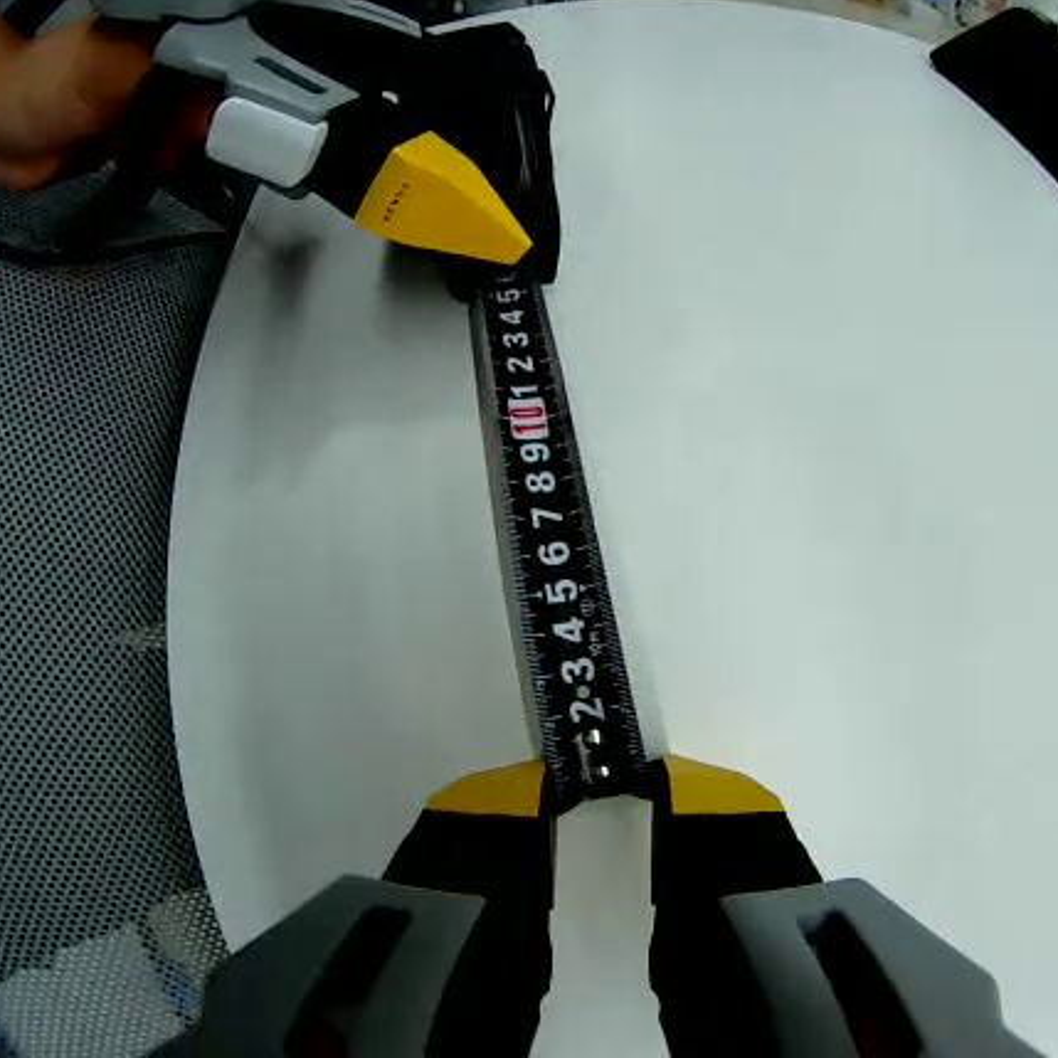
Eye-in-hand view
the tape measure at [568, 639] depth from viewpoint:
0.11 metres.
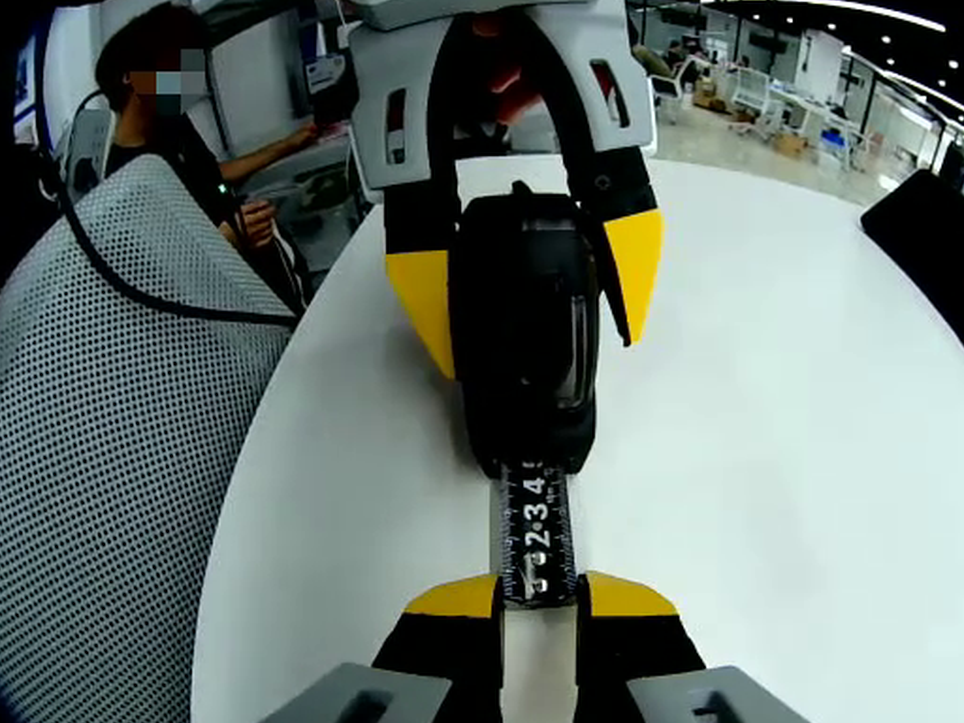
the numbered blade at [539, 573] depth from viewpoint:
0.12 metres.
